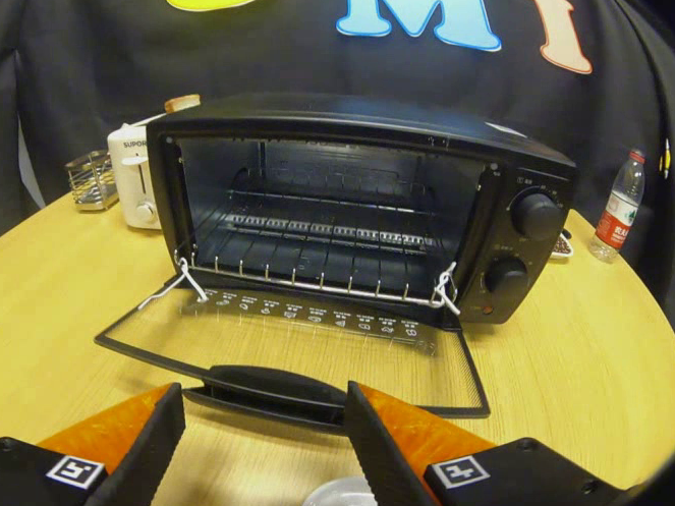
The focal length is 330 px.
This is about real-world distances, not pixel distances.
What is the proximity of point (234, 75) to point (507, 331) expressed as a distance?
2.332 feet

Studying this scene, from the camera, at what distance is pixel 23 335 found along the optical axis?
221mm

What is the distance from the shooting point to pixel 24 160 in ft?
1.870

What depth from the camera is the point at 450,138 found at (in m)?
0.205

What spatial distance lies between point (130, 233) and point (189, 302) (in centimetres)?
19.1

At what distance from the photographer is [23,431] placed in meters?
0.138

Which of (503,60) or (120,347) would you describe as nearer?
(120,347)

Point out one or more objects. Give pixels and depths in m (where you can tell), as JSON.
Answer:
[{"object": "small wire holder", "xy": [91, 180]}, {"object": "white toaster", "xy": [133, 178], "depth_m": 0.341}, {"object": "wire rack", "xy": [325, 255]}, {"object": "black toaster oven", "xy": [360, 198], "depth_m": 0.437}, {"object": "plastic water bottle", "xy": [617, 207]}, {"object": "black handle", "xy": [269, 389]}]

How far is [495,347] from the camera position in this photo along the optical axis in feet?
0.930

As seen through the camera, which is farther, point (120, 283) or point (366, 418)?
point (120, 283)

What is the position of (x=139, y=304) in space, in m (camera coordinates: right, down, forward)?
(-0.186, 0.057, 0.275)

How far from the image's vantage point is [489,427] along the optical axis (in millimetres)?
212

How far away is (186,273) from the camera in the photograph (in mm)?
265

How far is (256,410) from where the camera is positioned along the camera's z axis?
0.173m

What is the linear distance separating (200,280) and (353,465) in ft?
0.719

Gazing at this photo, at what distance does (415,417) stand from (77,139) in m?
0.952

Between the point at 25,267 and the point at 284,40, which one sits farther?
the point at 284,40

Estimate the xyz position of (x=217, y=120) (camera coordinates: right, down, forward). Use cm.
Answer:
(-7.8, -10.6, 20.2)
